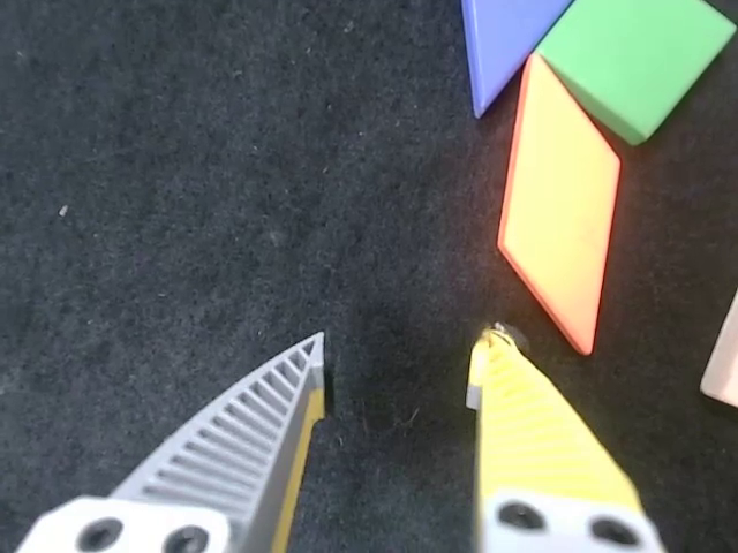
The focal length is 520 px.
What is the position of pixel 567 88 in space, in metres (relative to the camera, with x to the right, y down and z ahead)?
(0.052, -0.045, 0.129)

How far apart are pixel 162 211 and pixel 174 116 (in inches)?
0.99

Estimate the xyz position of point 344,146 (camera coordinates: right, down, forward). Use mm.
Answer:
(-3, -32, 136)

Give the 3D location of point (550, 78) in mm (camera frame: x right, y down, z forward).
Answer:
(47, -46, 127)

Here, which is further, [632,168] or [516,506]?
[632,168]

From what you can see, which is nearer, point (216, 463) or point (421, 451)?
point (216, 463)

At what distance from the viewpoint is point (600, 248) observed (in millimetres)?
127

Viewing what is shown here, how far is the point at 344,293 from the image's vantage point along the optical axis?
13.7cm

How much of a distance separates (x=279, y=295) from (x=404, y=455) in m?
0.053

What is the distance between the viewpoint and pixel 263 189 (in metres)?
0.138

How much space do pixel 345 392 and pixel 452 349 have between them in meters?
0.030

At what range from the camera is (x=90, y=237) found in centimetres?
14.1

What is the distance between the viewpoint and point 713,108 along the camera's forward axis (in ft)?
0.428

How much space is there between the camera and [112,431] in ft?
0.463

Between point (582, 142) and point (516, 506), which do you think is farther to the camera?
point (582, 142)

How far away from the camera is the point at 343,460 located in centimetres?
13.7

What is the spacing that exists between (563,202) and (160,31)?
11.3 centimetres

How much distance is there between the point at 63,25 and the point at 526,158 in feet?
0.417

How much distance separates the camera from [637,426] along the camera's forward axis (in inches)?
5.20

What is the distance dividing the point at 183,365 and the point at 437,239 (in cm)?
7.5

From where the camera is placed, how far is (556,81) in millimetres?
128
